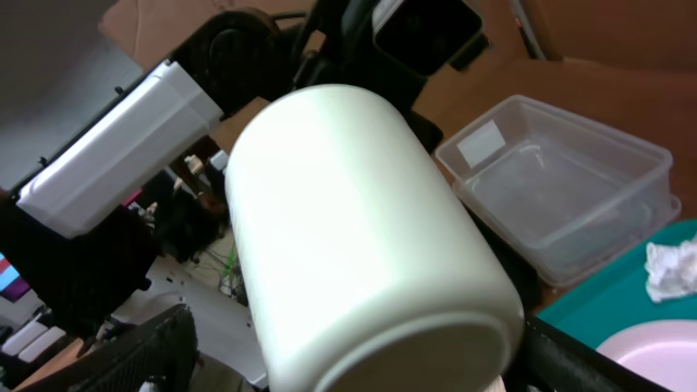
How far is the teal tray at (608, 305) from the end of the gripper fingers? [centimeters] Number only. 44.9
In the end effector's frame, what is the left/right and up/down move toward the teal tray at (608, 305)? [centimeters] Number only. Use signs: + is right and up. [30.5, -21.6]
